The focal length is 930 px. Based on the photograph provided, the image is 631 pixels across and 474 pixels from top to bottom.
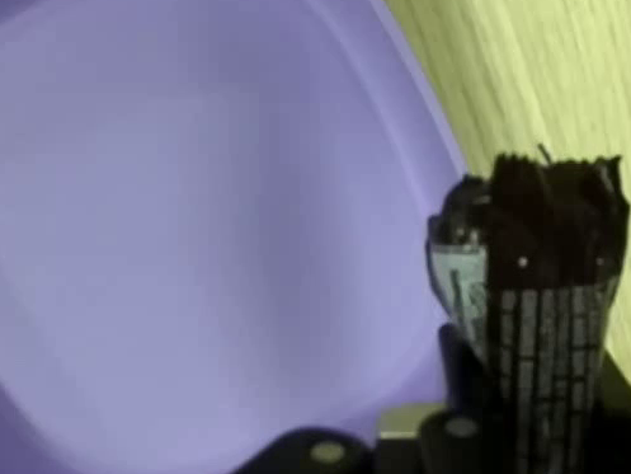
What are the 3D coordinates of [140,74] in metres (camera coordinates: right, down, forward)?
(-0.051, -0.047, 0.274)

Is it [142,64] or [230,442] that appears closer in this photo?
[142,64]

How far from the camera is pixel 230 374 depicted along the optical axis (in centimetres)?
30.2

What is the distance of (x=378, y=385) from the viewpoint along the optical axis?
301mm

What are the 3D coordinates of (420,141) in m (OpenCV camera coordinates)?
(0.031, -0.028, 0.272)

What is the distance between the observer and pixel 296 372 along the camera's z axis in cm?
30.1

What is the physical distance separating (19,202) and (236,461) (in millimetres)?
110

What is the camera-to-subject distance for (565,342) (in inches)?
5.43

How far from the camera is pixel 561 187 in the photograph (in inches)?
5.36

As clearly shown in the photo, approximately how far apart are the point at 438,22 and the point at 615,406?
6.26 inches

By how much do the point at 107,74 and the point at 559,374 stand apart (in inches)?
7.07

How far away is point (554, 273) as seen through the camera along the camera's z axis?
0.135m

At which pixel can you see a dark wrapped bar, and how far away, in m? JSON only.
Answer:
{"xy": [544, 309], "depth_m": 0.136}

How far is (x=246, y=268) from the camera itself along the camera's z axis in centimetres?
29.1

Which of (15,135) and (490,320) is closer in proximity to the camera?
(490,320)

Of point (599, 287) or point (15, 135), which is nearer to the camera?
point (599, 287)

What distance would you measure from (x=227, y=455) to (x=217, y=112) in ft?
0.378

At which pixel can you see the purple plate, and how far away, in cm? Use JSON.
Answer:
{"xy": [125, 247], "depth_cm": 29.0}

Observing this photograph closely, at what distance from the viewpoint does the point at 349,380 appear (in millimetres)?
301
